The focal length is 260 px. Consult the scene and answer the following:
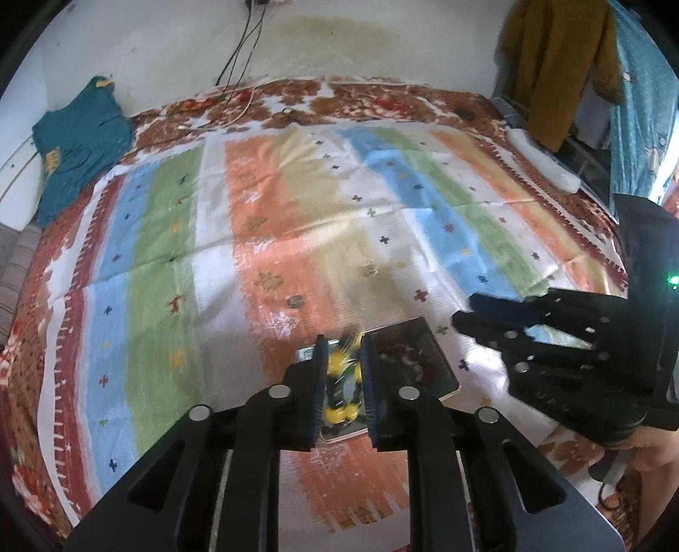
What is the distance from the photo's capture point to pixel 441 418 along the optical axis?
60mm

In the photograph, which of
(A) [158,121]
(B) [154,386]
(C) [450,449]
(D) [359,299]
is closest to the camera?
(C) [450,449]

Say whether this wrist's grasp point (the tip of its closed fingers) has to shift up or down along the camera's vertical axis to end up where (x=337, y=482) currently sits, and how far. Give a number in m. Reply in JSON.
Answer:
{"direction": "down", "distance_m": 0.165}

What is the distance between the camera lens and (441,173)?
23.18 inches

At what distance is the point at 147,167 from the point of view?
488 millimetres

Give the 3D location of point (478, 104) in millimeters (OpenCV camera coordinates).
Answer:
(624, -817, 892)

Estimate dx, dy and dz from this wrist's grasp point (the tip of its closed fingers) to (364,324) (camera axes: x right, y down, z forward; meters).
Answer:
(0.027, 0.022, 0.199)

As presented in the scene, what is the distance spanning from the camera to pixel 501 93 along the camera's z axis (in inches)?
37.44

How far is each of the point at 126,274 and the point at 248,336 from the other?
9.86 inches

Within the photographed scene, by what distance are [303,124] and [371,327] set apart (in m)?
0.639

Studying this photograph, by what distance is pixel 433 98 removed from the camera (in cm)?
89.4

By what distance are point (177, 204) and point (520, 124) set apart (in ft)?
4.609

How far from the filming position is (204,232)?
383 mm

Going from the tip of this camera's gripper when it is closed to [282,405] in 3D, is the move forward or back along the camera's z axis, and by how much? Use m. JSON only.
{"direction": "back", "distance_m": 0.064}

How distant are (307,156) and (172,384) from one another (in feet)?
1.710

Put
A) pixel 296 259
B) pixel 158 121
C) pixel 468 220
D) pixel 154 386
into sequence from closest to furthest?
pixel 154 386 < pixel 296 259 < pixel 468 220 < pixel 158 121

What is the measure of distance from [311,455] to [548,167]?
1.167 m

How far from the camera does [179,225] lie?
1.258 ft

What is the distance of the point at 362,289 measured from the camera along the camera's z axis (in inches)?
14.22

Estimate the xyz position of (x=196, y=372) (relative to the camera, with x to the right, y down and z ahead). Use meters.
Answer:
(-0.170, 0.106, 0.252)

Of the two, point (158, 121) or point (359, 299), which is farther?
point (158, 121)

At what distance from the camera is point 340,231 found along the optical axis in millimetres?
416

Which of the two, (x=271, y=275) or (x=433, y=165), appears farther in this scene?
(x=433, y=165)

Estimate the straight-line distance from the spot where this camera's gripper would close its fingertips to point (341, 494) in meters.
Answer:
0.183

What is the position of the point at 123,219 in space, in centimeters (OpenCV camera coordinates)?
(-45.3, -12.5, 38.0)

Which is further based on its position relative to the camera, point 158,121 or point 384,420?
point 158,121

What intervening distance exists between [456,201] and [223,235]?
476 mm
